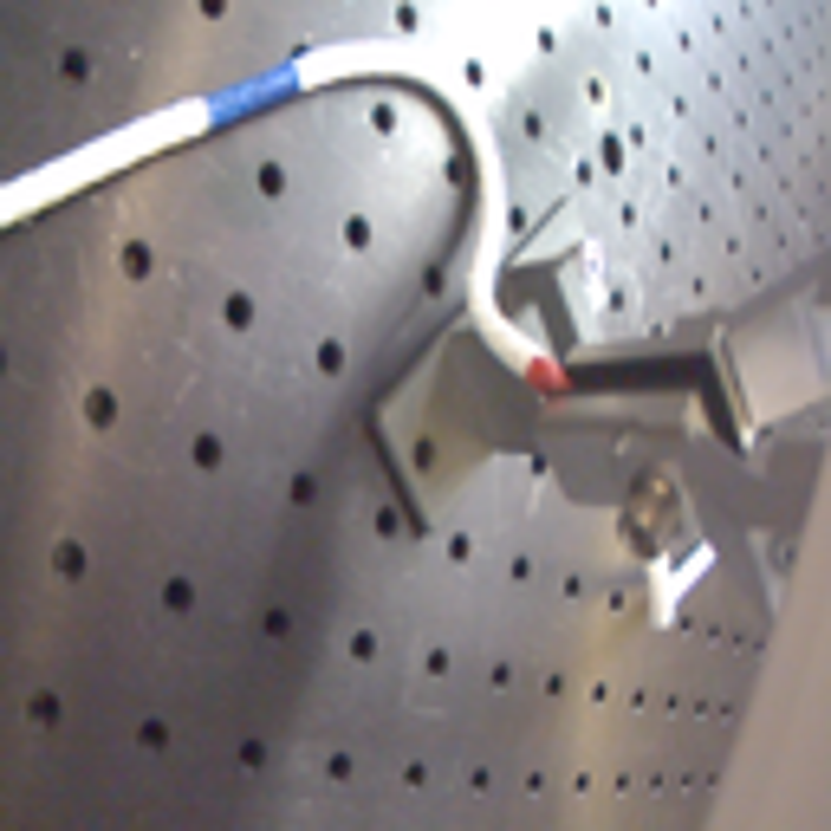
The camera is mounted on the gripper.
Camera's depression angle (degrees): 55
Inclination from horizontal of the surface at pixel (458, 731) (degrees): 0
